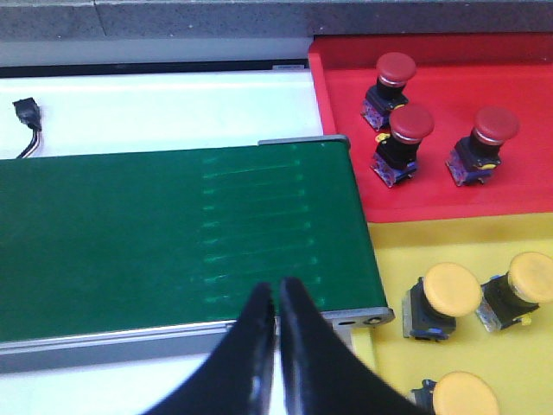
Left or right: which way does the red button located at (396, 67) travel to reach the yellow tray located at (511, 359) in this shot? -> right
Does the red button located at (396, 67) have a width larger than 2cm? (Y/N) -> Y
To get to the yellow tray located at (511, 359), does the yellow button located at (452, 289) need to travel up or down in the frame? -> down
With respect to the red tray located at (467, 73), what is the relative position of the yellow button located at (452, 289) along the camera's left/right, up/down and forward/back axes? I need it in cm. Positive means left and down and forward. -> (11.7, 21.2, -23.5)
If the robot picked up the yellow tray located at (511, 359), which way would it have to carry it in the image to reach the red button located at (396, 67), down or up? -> up
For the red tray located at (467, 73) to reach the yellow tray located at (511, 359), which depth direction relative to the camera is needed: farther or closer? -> closer
